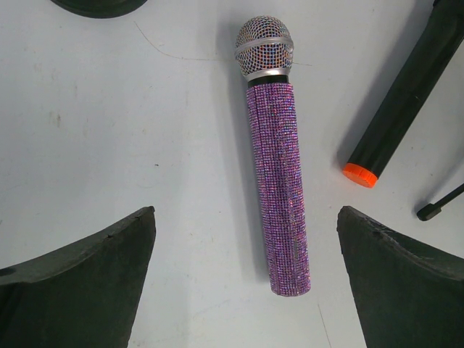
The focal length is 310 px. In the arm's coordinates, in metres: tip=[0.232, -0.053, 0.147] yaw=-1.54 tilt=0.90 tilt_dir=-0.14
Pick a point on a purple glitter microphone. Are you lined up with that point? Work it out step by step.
Purple glitter microphone: at (265, 46)
Where the gripper would land if lowered vertically: (215, 196)
Offset right in the picture ≈ 0.035 m
Offset up in the picture ≈ 0.122 m
Picture right, in the arm's axes = (cos(yaw), sin(yaw)) = (cos(-1.54), sin(-1.54)) = (0.031, -1.000)
Picture up, in the arm's axes = (-sin(yaw), cos(yaw)) = (1.000, 0.031)
Move = offset right × picture right + offset up × picture up = 0.035 × (0.031, -1.000) + 0.122 × (1.000, 0.031) = (0.123, -0.031) m
Goal = tip + move = (0.232, -0.053) + (0.123, -0.031) = (0.355, -0.084) m
Length of the move = √(0.123² + (-0.031)²) = 0.127 m
Lined up (within 0.02 m)? 0.127 ≥ 0.02, so no
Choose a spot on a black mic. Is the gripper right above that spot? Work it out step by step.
Black mic: at (457, 14)
Where the gripper would land if lowered vertically: (215, 196)
Offset right in the picture ≈ 0.228 m
Offset up in the picture ≈ 0.173 m
Picture right, in the arm's axes = (cos(yaw), sin(yaw)) = (cos(-1.54), sin(-1.54)) = (0.031, -1.000)
Picture up, in the arm's axes = (-sin(yaw), cos(yaw)) = (1.000, 0.031)
Move = offset right × picture right + offset up × picture up = 0.228 × (0.031, -1.000) + 0.173 × (1.000, 0.031) = (0.180, -0.223) m
Goal = tip + move = (0.232, -0.053) + (0.180, -0.223) = (0.412, -0.276) m
Length of the move = √(0.180² + (-0.223)²) = 0.287 m
Lined up (within 0.02 m)? 0.287 ≥ 0.02, so no
